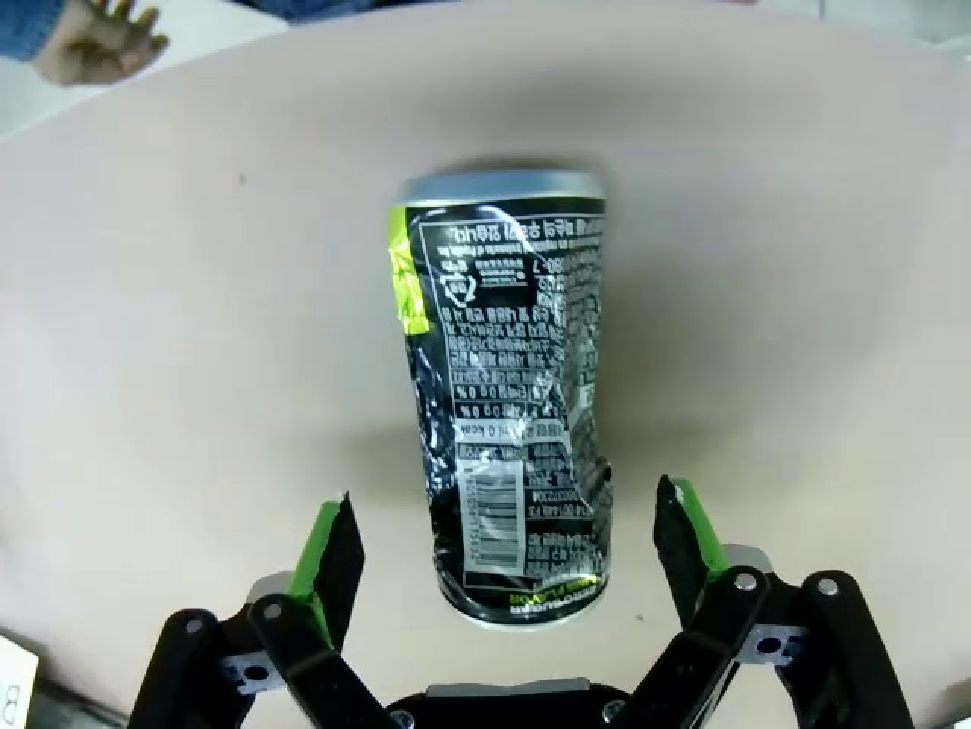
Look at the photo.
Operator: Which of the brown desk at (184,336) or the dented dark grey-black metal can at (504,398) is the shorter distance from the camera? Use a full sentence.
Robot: Looking at the brown desk at (184,336) and the dented dark grey-black metal can at (504,398), what sits nearer the lens is the dented dark grey-black metal can.
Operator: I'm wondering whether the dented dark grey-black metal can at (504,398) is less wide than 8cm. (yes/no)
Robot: Yes
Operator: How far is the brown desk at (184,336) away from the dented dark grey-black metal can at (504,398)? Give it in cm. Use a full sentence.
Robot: The segment joining the brown desk at (184,336) and the dented dark grey-black metal can at (504,398) has a length of 12.2cm.
